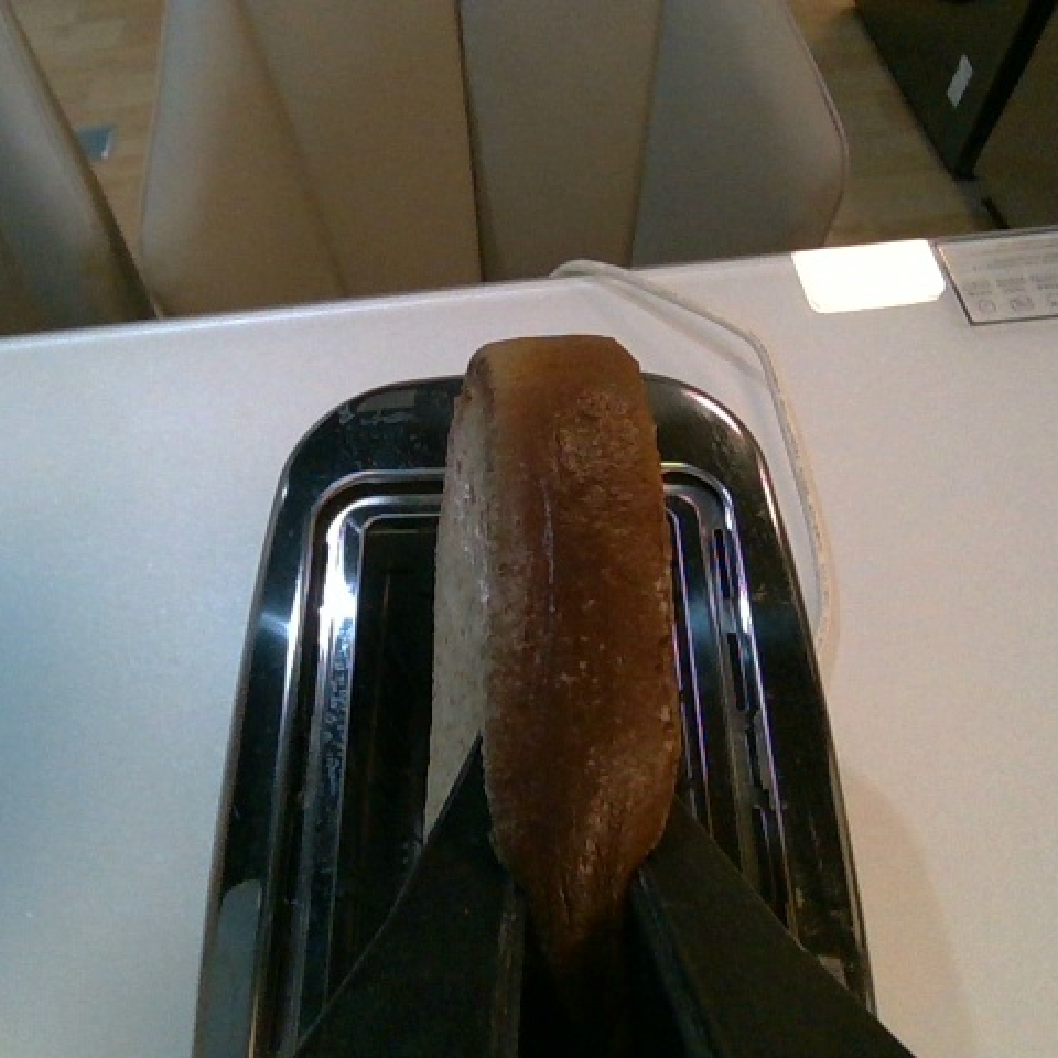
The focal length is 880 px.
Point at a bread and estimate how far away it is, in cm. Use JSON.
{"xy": [554, 627], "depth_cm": 7.8}
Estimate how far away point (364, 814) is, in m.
0.22
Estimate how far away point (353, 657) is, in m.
0.24
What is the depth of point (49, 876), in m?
0.40
